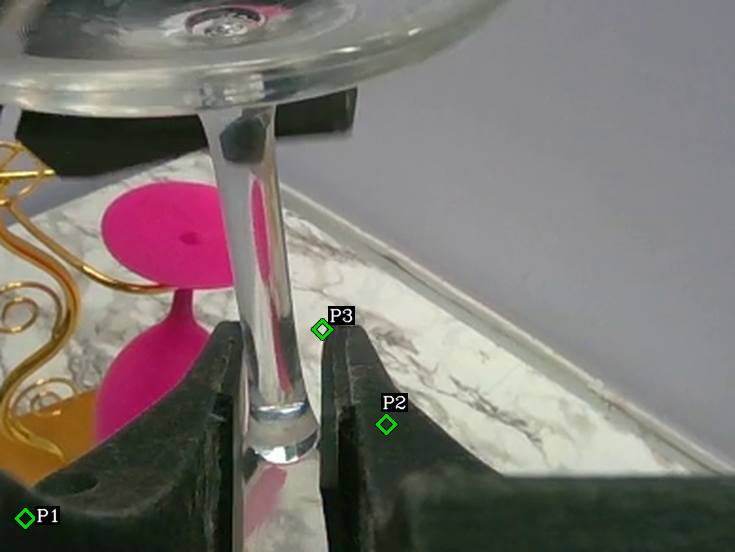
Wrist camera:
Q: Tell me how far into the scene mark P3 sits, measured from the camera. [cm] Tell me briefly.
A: It's roughly 75.2 centimetres from the lens.
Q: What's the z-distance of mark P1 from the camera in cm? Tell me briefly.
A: Mark P1 sits about 3.5 centimetres away.
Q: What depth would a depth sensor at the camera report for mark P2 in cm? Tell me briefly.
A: That's 9.3 centimetres.
